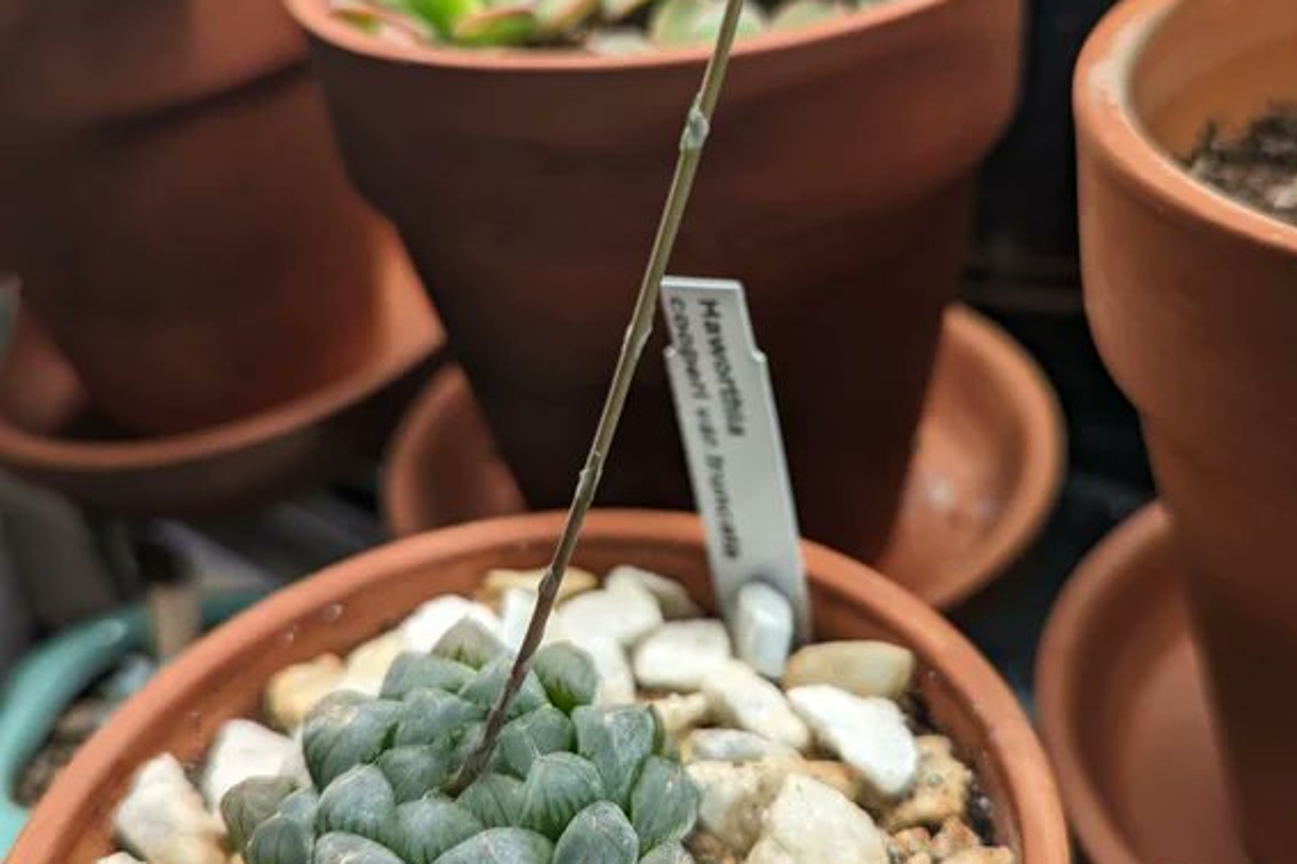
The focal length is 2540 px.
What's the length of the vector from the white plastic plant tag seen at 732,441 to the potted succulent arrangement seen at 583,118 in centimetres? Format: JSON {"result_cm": 4.3}
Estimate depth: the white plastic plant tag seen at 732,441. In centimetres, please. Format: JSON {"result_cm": 30.3}
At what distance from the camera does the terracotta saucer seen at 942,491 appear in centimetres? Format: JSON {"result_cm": 39.4}
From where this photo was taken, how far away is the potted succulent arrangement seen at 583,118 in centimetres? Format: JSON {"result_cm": 30.5}
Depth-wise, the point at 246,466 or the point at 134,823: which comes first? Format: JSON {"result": "point at 134,823"}
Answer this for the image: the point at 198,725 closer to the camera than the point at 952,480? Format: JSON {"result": true}
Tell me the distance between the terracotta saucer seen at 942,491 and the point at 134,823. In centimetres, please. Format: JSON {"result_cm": 15.0}
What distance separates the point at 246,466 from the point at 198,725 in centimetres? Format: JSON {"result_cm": 9.2}
